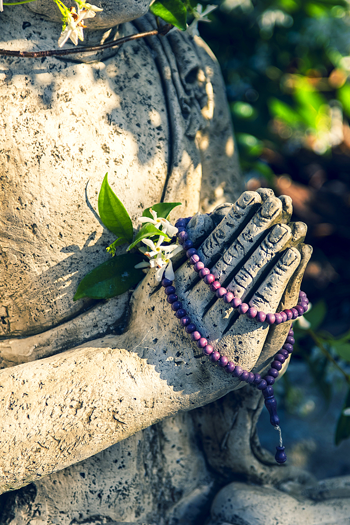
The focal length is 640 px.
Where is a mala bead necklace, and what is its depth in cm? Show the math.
Location: (250, 313)
Endpoints: (176, 223), (285, 460)
Span in pixels = √((285 − 176)² + (460 − 223)²) = 261 px
True span ≈ 16.4 cm
Distance = focal length × true span / span in pixels = 640 × 16.4 / 261 = 40.2 cm
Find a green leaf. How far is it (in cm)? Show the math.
Location: (111, 277)
Endpoints: (73, 297), (142, 260)
Span in pixels = √((142 − 73)² + (297 − 260)²) = 78 px
True span ≈ 5.3 cm
Distance = focal length × true span / span in pixels = 640 × 5.3 / 78 = 43.5 cm
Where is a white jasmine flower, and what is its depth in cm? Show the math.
Location: (160, 223)
Endpoints: (138, 217), (177, 232)
Span in pixels = √((177 − 138)² + (232 − 217)²) = 42 px
True span ≈ 2.6 cm
Distance = focal length × true span / span in pixels = 640 × 2.6 / 42 = 39.6 cm
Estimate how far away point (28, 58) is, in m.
0.41
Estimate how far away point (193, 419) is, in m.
0.53
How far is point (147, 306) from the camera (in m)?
0.43
